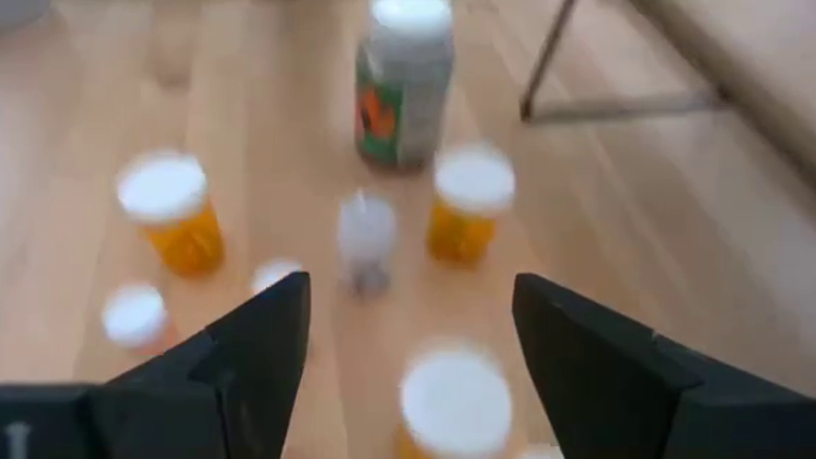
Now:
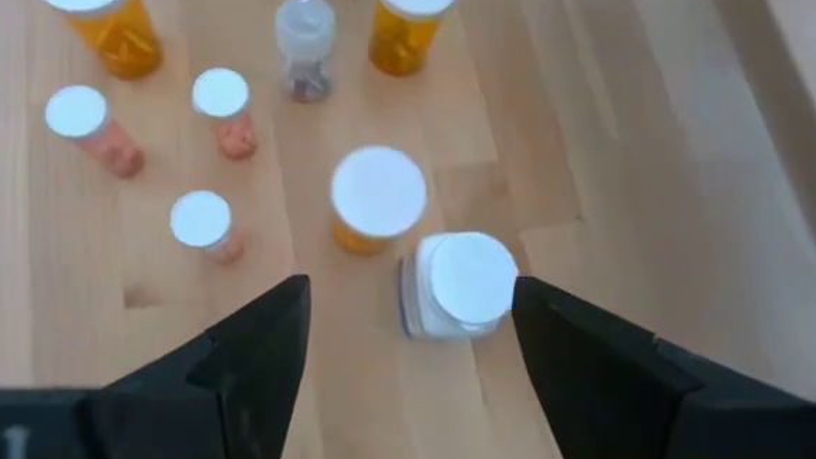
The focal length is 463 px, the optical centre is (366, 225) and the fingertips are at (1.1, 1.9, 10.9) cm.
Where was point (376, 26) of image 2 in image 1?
[433, 222]
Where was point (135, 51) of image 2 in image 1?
[199, 254]
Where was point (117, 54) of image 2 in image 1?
[181, 256]
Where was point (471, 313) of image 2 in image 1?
out of view
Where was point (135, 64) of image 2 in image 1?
[197, 265]
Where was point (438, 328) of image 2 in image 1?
out of view
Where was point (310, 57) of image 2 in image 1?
[369, 254]
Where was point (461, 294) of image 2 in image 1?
out of view
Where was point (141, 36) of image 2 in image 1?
[207, 239]
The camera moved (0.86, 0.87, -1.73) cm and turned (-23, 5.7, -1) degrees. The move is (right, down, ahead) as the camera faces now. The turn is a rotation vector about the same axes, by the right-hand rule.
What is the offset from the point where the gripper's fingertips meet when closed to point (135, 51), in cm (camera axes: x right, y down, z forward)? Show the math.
Match in image 1: (199, 254)
Lens distortion: small
Corrected for the turn = (199, 254) rotated by (23, -5.7, 1) degrees = (133, 55)
Disparity in y = 55 − 51 = 4 px, too small to triangulate
Estimated depth ≈ 26.6 cm
Right of the camera ≈ -13.4 cm
Down from the camera ≈ -10.1 cm
Offset = (right, down, depth) − fingertips = (-13.4, -10.1, 26.6) − (1.1, 1.9, 10.9) = (-14.5, -12.0, 15.7) cm
Would closing now pinch that exact spot? no
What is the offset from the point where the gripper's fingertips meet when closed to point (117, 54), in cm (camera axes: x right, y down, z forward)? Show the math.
Match in image 1: (181, 256)
Lens distortion: small
Corrected for the turn = (181, 256) rotated by (23, -5.7, 1) degrees = (113, 56)
Disparity in x = 113 − 117 = -4 px, too small to triangulate
Estimated depth ≈ 26.0 cm
Right of the camera ≈ -14.2 cm
Down from the camera ≈ -9.7 cm
Offset = (right, down, depth) − fingertips = (-14.2, -9.7, 26.0) − (1.1, 1.9, 10.9) = (-15.3, -11.6, 15.1) cm
Would closing now pinch that exact spot? no
